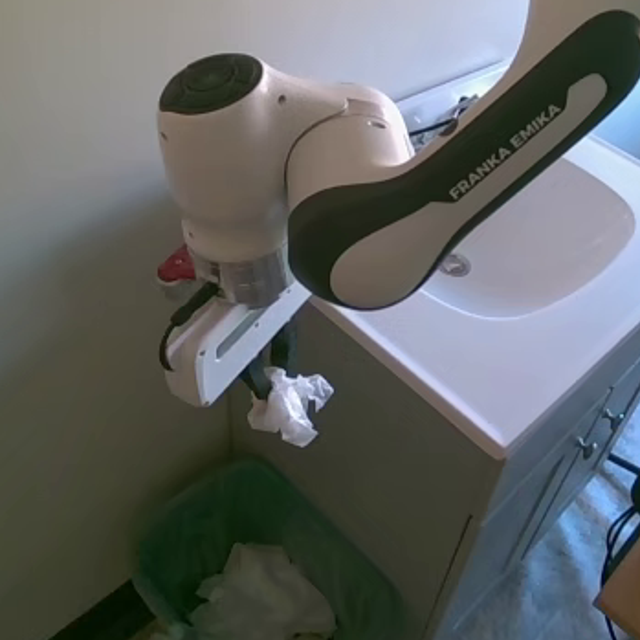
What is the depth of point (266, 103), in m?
0.470
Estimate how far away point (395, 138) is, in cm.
50.1
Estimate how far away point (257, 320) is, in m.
0.611
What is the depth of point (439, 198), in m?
0.437
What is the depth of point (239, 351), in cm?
60.4
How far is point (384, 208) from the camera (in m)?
0.434
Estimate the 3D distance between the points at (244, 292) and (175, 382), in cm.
9.5
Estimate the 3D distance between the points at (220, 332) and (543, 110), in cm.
30.4
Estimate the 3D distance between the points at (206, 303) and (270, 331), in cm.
9.1
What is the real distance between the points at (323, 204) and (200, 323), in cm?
17.4
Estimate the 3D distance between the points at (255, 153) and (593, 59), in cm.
22.2
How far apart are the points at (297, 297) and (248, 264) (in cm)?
12.4
